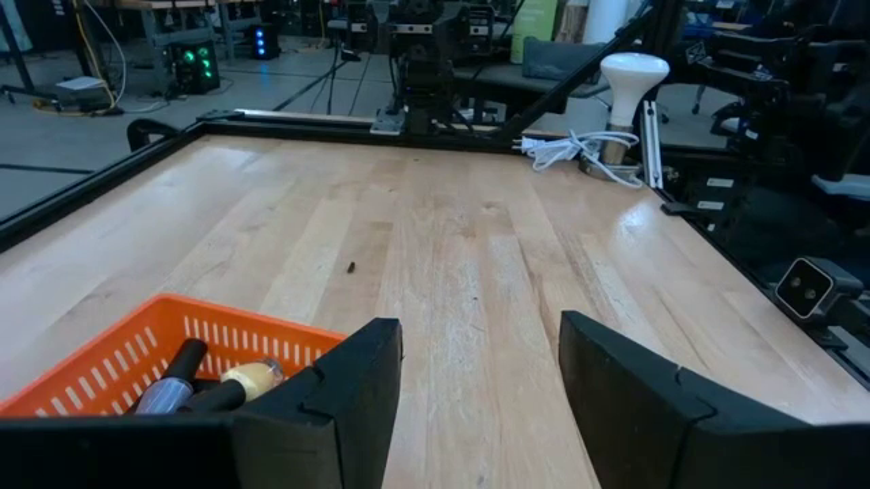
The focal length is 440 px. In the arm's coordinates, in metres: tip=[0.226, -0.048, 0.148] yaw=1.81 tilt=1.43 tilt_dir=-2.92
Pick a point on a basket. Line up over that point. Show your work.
Basket: pixel (95, 385)
Where the gripper would land: below the picture
Error right in the picture ≈ -0.186 m
Error up in the picture ≈ 0.086 m
Picture right, in the arm's axes = (cos(yaw), sin(yaw)) = (cos(1.81), sin(1.81)) = (-0.237, 0.972)
Picture up, in the arm's axes = (-sin(yaw), cos(yaw)) = (-0.972, -0.237)
Move = error right · picture right + error up · picture up = -0.186 · (-0.237, 0.972) + 0.086 · (-0.972, -0.237) = (-0.040, -0.201) m
Goal = tip + move = (0.226, -0.048) + (-0.040, -0.201) = (0.186, -0.249) m
Distance to move = √((-0.040)² + (-0.201)²) = 0.205 m
Lined up already (within 0.02 m)? 0.205 ≥ 0.02, so no
